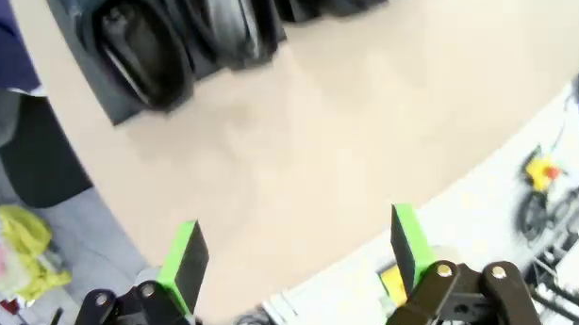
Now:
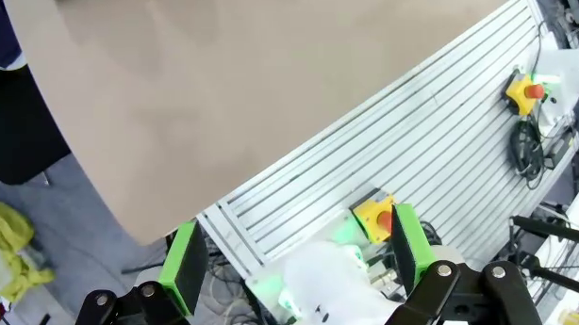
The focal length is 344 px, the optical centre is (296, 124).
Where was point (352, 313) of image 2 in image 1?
out of view
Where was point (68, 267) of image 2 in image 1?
[84, 267]
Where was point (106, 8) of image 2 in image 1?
[176, 127]
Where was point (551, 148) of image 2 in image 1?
[555, 211]
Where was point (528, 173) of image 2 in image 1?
[529, 235]
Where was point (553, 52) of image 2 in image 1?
[575, 132]
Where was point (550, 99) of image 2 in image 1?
[563, 172]
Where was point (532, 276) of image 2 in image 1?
hidden
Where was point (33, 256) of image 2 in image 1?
[51, 259]
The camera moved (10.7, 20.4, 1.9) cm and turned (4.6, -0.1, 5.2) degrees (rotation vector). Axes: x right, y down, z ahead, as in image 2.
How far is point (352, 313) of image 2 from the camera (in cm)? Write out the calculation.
Same point in image 1: out of view, so can't triangulate
Depth by eye ≈ 42.1 cm
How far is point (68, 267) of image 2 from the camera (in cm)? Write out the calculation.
Same point in image 1: (84, 267)
Lens distortion: too large to triangulate
Depth by eye ≈ 117.2 cm
